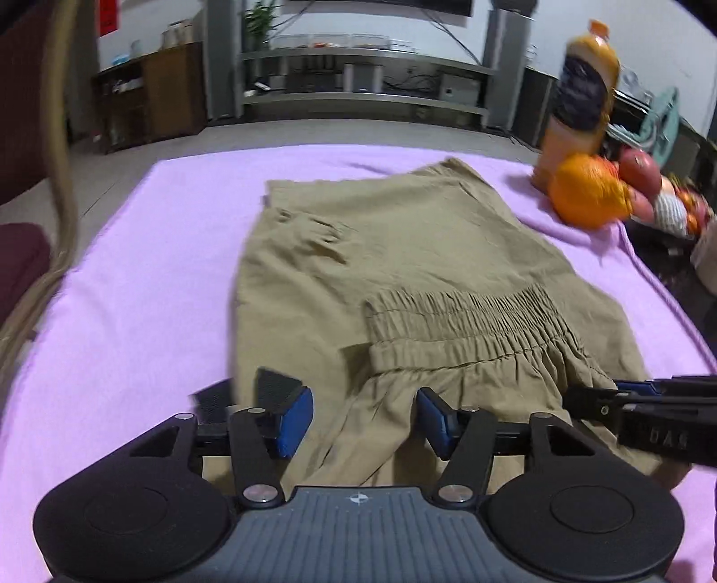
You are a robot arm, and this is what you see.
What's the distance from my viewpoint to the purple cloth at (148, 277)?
I'd estimate 23.8 cm.
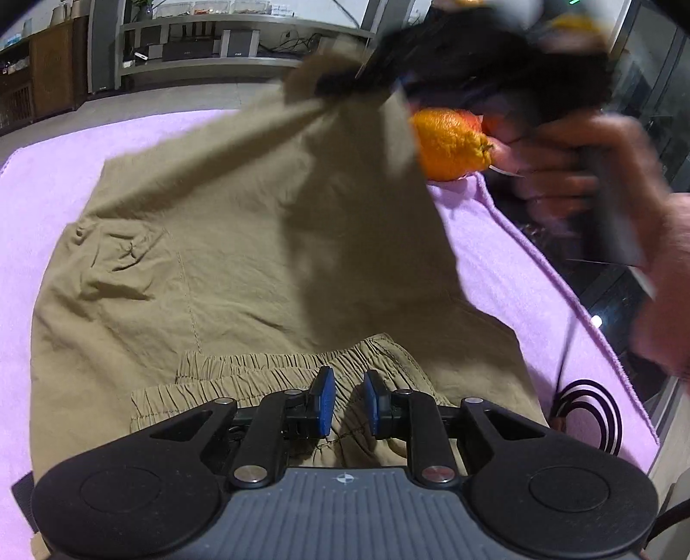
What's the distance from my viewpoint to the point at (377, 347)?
I'd estimate 15.8 cm.
